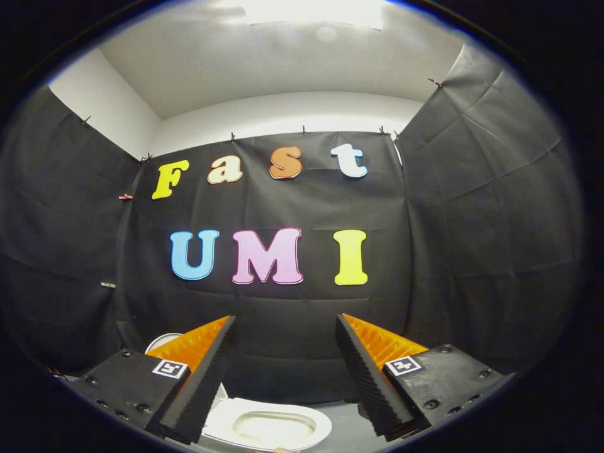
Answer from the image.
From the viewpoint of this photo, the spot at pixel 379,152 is 43.7 inches away.
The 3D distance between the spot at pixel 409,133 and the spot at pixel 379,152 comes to 10.1 inches.
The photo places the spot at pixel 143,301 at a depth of 35.9 inches.
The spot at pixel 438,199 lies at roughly 29.3 inches from the camera.
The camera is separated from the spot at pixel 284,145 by 46.5 inches.
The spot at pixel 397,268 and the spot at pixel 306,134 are 41.8 inches apart.
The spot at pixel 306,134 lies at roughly 47.3 inches from the camera.
